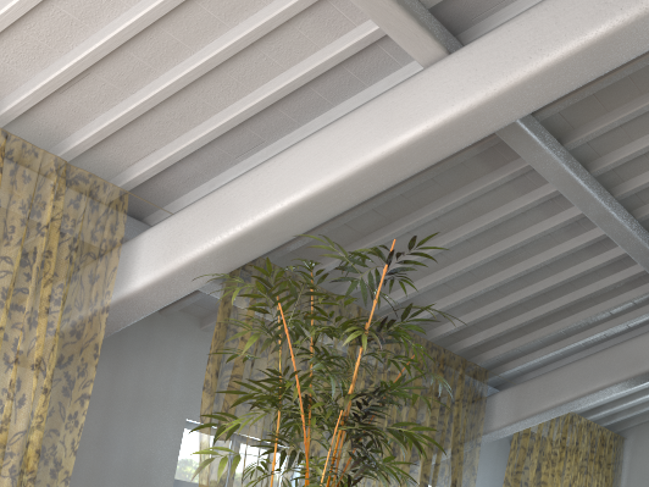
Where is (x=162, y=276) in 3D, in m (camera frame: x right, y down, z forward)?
(-0.83, 0.17, 5.53)

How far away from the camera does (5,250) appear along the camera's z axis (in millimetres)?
10150

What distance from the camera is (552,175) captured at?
6.10m

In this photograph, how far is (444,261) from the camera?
24.1ft

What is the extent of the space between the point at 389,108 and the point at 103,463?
3.04 meters

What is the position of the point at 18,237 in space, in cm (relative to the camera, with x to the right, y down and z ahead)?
(-286, -6, 1009)

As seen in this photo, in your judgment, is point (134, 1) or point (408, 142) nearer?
point (134, 1)

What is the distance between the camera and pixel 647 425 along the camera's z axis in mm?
11586

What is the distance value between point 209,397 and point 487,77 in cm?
865

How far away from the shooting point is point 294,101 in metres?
5.46

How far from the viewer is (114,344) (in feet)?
21.9

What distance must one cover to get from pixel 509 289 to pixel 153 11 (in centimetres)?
417

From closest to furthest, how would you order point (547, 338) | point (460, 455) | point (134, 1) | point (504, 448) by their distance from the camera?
point (134, 1) → point (547, 338) → point (504, 448) → point (460, 455)

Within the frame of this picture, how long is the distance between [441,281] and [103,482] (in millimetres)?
2640

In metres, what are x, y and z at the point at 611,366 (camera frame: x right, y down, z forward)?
(2.28, 0.98, 8.60)

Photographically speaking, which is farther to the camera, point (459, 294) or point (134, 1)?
point (459, 294)

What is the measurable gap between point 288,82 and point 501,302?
344 centimetres

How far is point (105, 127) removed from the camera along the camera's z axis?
521cm

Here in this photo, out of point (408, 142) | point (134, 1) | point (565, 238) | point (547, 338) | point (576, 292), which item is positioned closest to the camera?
point (134, 1)

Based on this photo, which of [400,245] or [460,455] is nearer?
[400,245]

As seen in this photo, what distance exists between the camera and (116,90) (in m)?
5.10

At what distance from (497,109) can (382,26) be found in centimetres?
63

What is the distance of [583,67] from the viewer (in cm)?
471
